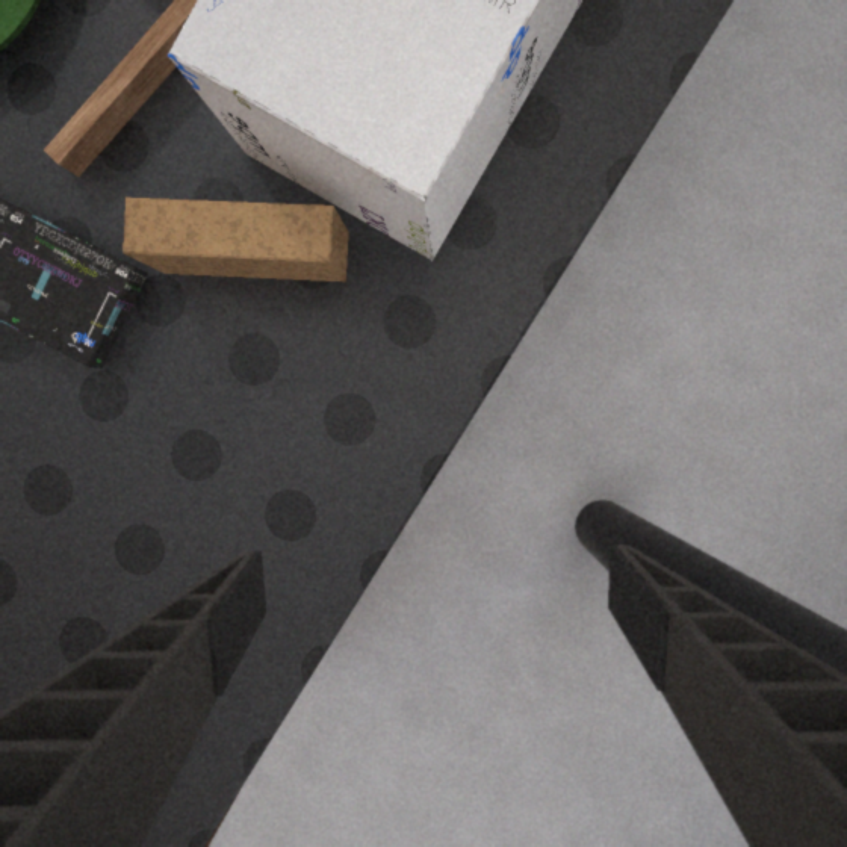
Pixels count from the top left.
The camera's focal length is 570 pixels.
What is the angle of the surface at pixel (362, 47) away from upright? 90 deg
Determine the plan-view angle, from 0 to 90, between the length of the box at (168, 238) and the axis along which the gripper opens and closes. 4 deg
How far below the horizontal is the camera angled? 87 deg
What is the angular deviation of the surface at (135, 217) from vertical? 90 deg
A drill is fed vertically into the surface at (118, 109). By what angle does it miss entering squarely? 89 deg
